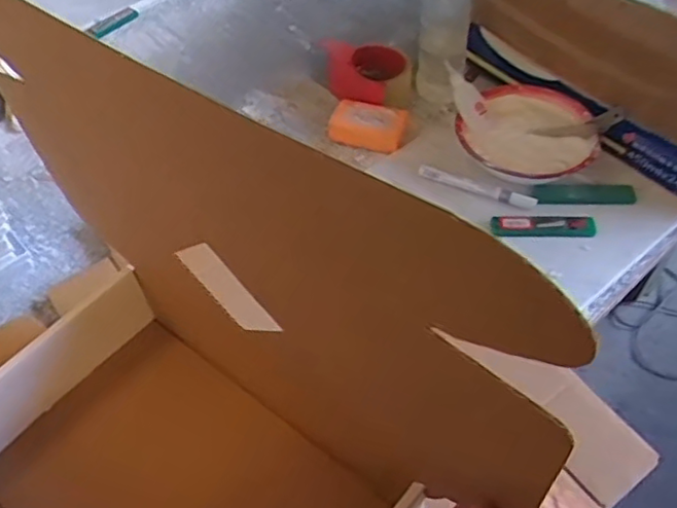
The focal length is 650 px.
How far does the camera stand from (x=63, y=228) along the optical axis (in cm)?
77.1

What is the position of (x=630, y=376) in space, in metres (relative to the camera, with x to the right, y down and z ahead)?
(0.636, 0.268, 1.410)

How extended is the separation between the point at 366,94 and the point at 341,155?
0.308 ft

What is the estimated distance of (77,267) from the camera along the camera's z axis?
736 mm

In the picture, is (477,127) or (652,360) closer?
(477,127)

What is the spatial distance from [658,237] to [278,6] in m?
0.679

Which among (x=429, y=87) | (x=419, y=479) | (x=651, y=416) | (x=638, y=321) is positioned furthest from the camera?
(x=638, y=321)

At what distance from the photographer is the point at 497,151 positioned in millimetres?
740

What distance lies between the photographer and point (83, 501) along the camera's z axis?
0.556 metres

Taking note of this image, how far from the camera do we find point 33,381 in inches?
23.06

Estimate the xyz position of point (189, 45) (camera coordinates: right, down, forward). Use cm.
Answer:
(-22.7, -31.8, 98.8)

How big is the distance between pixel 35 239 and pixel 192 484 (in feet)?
1.234

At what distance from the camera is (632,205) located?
73.9 centimetres

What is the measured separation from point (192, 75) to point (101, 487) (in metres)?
0.603

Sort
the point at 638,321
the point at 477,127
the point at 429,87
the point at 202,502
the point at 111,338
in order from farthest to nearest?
the point at 638,321 > the point at 429,87 > the point at 477,127 > the point at 111,338 > the point at 202,502

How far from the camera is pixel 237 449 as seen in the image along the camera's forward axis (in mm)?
570

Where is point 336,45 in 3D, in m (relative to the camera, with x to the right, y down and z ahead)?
(-0.002, -0.276, 0.856)

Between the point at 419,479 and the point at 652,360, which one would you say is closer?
the point at 419,479

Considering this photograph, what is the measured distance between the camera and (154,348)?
0.634 m

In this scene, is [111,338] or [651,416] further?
[651,416]

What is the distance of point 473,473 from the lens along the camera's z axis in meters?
0.388

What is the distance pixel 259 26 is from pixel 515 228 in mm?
547

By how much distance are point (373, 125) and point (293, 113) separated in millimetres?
136
